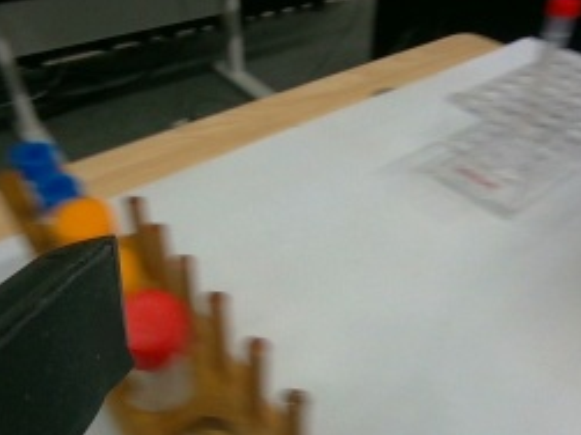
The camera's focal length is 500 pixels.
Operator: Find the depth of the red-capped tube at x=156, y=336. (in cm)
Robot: 14.1cm.
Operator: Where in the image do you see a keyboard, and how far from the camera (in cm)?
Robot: Not visible.
